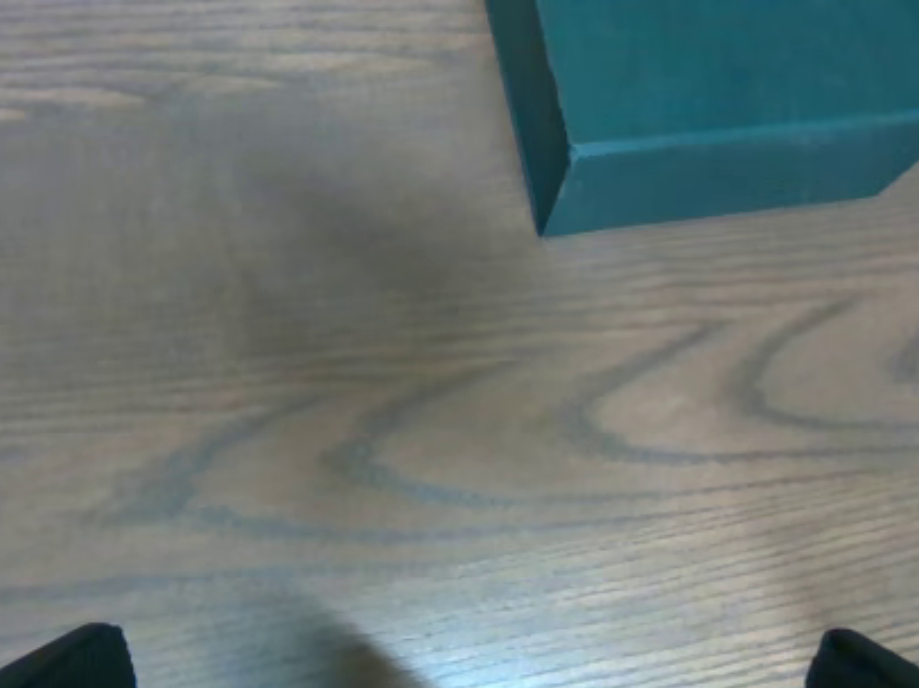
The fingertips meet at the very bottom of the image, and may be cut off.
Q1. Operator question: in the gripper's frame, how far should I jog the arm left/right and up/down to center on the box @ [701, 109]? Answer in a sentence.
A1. The alignment correction needed for the box @ [701, 109] in the gripper frame is 10.7 centimeters right and 4.8 centimeters up.

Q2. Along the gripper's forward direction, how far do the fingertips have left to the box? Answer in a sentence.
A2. Depth-wise, along the approach, the box lies in front of the fingers by 28.3 centimeters.

